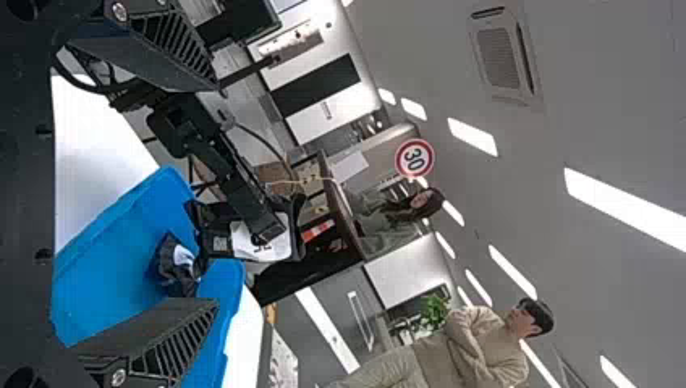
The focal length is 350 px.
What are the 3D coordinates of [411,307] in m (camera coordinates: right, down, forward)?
(1.406, 2.540, 7.707)

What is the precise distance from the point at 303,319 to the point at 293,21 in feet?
17.170

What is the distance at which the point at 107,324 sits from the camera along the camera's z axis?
399mm

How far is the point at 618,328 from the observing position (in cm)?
318.3

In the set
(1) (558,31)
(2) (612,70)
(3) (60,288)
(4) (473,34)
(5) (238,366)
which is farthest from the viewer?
(4) (473,34)

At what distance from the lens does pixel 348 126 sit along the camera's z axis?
278.53 inches

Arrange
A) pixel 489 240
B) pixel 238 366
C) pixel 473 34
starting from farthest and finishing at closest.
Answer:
pixel 489 240 > pixel 473 34 > pixel 238 366

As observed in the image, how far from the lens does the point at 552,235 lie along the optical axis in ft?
11.586

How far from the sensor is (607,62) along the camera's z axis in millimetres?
2076

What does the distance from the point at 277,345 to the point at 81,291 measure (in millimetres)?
2537

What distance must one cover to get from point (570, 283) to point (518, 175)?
4.077ft

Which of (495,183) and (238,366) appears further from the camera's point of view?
(495,183)

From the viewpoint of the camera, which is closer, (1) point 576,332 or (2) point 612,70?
(2) point 612,70

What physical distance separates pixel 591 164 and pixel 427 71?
8.344 feet

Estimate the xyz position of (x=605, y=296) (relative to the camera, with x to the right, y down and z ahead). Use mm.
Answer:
(2337, 944, 3149)

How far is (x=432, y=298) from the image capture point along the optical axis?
771.1cm

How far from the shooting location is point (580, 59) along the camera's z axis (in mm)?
2247

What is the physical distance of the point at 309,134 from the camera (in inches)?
275.55

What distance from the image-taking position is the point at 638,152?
84.99 inches

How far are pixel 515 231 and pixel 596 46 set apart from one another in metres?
2.658

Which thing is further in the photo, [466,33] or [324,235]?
[466,33]

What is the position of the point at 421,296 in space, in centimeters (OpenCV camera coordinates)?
(163.2, 230.8, 776.8)

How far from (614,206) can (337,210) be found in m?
2.123
